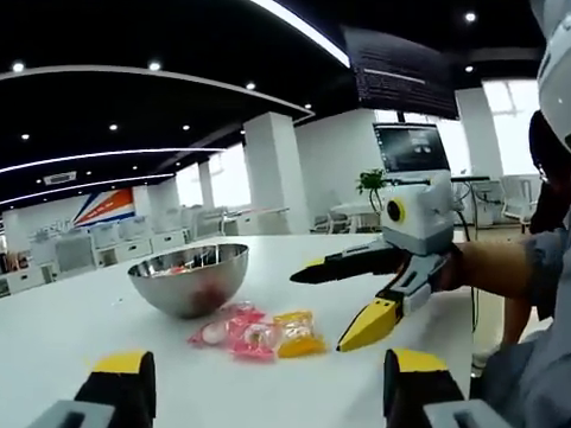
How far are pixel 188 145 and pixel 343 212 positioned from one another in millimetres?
4725

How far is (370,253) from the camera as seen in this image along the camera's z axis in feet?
0.929

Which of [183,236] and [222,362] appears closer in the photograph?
[222,362]

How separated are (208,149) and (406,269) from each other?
6152mm

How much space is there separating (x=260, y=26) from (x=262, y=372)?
3178mm

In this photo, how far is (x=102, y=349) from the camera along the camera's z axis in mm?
240

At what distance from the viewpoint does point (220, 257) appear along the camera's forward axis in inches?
17.46

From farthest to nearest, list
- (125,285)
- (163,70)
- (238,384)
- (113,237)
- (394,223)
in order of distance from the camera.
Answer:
(163,70) → (113,237) → (125,285) → (394,223) → (238,384)

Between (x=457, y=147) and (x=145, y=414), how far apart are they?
496.3cm

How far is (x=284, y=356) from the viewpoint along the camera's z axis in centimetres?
22.7

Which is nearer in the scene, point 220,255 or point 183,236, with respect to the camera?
point 220,255

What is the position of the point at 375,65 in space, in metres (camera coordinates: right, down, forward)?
(0.347, -0.567, 0.787)

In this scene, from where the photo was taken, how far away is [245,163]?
575.3cm

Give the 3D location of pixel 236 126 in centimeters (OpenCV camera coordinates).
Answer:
(-106.2, -198.4, 531.4)

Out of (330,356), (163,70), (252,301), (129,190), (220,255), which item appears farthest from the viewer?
(129,190)

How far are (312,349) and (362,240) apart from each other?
55.2 cm

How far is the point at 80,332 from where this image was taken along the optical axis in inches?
10.99

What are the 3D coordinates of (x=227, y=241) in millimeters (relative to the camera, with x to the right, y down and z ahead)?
(-264, 123, 1116)

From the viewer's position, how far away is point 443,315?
9.52 inches

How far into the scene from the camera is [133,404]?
5.7cm

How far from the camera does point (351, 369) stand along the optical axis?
0.192m

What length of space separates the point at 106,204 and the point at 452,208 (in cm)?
739.3

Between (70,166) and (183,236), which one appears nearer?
(183,236)
